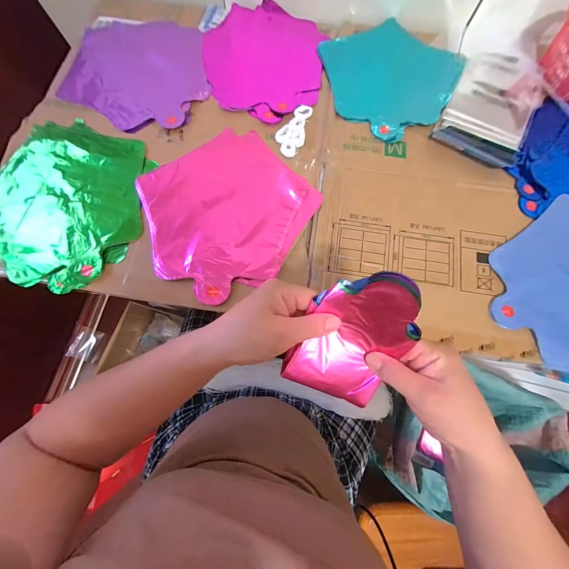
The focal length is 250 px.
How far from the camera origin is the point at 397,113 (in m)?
0.407

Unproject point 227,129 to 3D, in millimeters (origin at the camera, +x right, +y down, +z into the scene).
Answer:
(-91, -248, 402)

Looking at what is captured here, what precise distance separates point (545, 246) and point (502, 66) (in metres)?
0.350

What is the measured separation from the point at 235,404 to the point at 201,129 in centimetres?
45.1

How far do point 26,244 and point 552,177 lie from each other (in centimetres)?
77.6

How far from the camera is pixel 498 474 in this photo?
200mm

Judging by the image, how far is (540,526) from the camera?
0.204m

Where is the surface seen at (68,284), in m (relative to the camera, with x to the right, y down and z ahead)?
(-0.291, 0.000, 0.337)

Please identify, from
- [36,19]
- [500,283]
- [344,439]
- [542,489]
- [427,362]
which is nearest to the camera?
[427,362]

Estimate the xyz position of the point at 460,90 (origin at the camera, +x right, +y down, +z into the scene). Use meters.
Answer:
(0.290, -0.320, 0.414)

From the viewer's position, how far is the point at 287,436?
35.3 centimetres

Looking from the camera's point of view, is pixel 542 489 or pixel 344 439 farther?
pixel 542 489

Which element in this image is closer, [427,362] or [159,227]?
[427,362]

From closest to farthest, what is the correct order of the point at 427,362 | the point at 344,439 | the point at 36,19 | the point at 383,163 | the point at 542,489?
the point at 427,362 → the point at 383,163 → the point at 344,439 → the point at 542,489 → the point at 36,19

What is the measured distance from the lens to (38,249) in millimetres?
341

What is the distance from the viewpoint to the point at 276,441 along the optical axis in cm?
33.5

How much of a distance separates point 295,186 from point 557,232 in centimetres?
37.6

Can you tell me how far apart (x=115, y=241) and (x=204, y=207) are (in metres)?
0.131

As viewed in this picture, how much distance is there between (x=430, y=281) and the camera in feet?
1.115

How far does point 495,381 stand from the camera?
1.826 feet

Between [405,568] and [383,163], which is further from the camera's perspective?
[405,568]

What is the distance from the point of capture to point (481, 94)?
41.1cm

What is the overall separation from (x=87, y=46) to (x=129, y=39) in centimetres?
8.4
